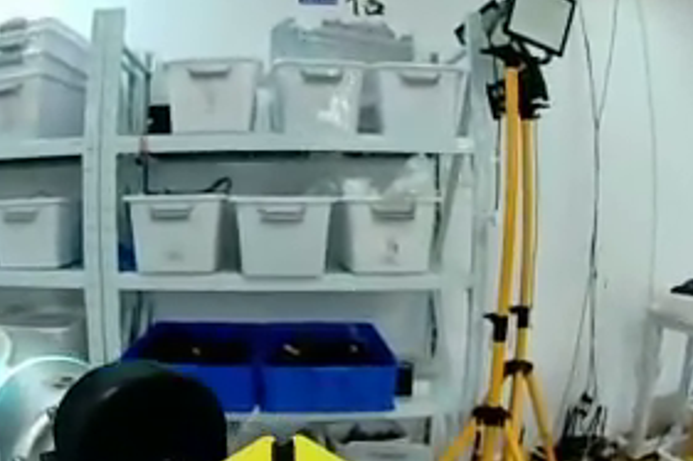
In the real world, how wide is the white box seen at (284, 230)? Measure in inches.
9.6

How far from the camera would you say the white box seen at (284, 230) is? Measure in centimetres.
146.7

